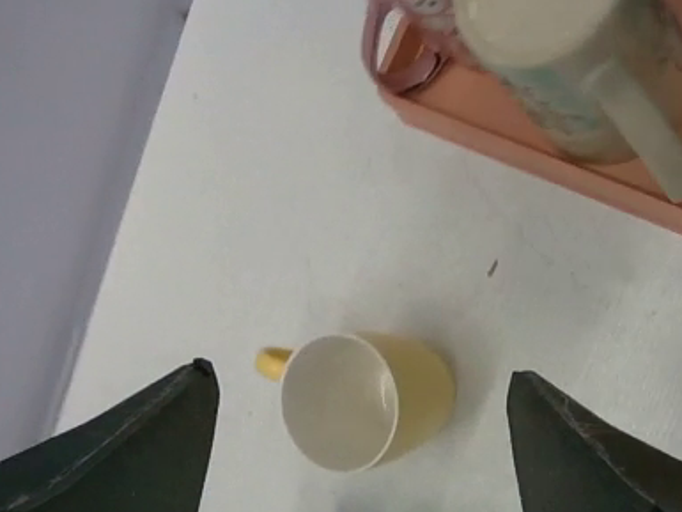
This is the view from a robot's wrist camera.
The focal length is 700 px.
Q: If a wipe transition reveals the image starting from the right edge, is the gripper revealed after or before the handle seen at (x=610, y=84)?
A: after
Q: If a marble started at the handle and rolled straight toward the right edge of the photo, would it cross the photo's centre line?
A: no
